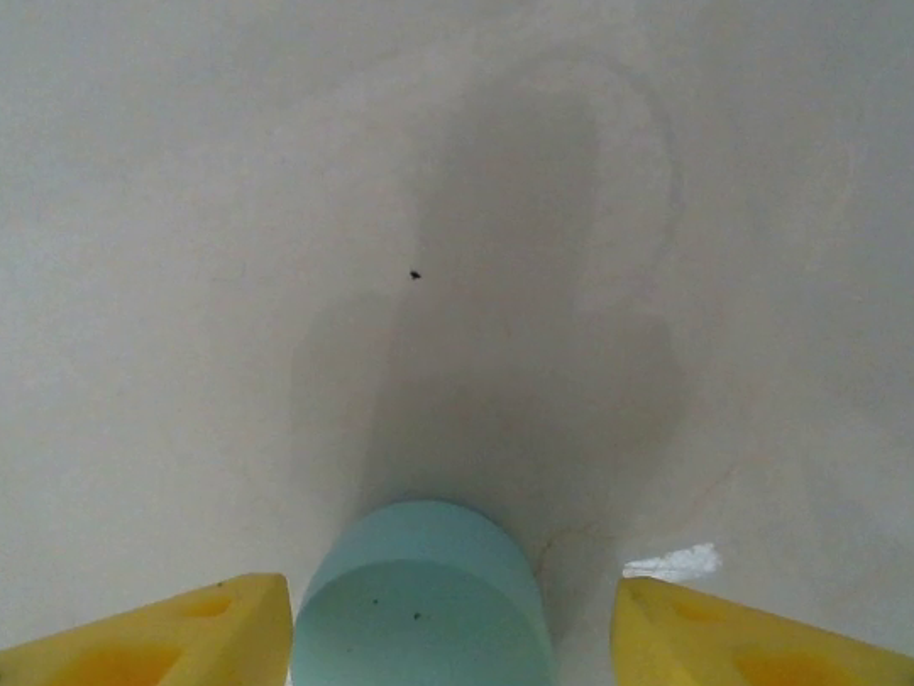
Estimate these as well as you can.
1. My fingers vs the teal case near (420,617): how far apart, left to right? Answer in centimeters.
0.4 cm to the left.
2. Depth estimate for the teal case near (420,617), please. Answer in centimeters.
9.5 cm.
